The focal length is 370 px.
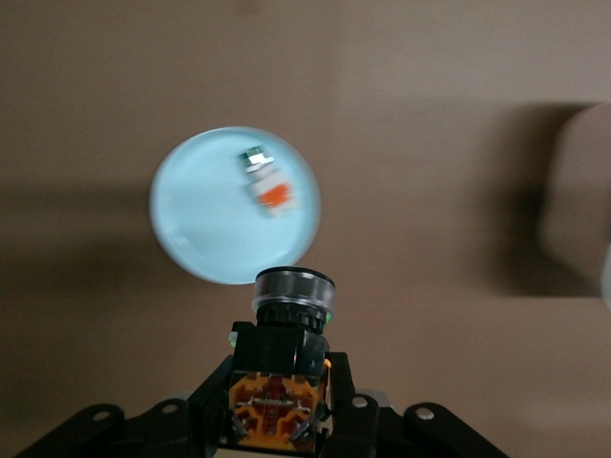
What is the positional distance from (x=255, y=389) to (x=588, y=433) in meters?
0.71

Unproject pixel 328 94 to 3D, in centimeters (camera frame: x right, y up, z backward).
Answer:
(2.2, 15.5, -41.3)

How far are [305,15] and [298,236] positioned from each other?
0.24 meters

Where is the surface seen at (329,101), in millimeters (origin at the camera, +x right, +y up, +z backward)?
(23, 148, -416)

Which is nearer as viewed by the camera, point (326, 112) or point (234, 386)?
point (234, 386)

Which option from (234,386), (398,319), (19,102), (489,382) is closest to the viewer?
(234,386)

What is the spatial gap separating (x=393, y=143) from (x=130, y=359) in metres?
0.43

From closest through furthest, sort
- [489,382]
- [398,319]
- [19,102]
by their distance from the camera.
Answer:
1. [19,102]
2. [398,319]
3. [489,382]

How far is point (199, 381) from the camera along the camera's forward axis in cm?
50.0

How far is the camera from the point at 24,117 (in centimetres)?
39.0

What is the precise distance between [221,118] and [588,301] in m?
0.56

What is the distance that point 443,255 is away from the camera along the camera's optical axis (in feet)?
1.58

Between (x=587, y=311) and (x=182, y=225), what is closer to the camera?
(x=182, y=225)

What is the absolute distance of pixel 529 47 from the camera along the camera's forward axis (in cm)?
41.9

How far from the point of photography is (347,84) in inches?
16.22

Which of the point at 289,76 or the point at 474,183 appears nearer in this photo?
the point at 289,76

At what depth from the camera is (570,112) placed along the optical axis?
0.45 metres

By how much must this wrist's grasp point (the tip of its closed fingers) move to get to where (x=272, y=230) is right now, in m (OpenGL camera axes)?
(-0.034, 0.066, -0.285)

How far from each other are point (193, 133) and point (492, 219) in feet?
1.26

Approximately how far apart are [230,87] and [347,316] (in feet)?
1.04

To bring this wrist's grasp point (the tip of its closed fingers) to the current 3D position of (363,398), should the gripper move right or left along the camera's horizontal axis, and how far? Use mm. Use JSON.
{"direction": "right", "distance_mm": 28}

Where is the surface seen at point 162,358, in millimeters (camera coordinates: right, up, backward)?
(-194, -165, -485)

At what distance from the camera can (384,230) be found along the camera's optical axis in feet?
1.53

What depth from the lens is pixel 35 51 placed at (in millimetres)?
374

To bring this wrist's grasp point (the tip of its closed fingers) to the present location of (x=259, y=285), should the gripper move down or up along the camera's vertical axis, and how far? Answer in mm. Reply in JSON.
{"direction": "up", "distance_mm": 39}

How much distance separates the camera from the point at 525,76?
1.405 ft

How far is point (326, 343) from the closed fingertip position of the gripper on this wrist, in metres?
0.03
